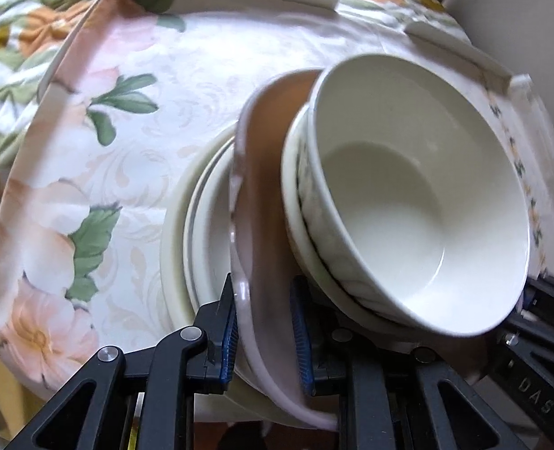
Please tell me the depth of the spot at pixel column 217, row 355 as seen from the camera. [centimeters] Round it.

7 cm

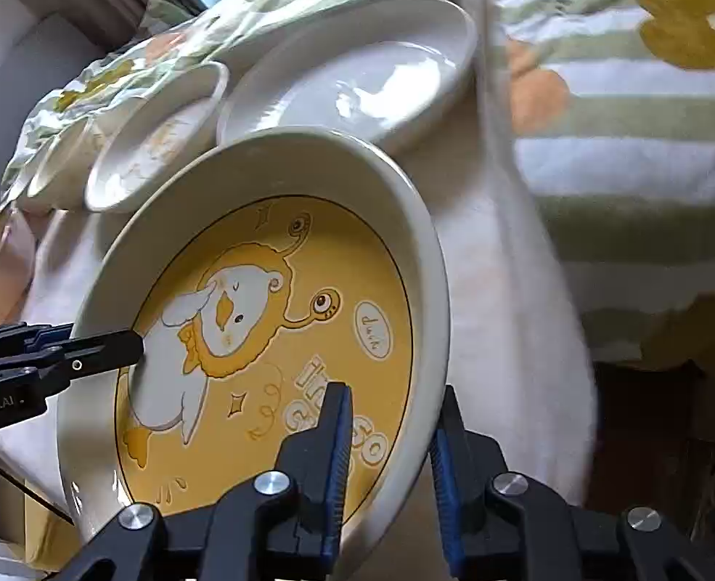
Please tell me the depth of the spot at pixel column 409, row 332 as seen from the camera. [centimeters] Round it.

14 cm

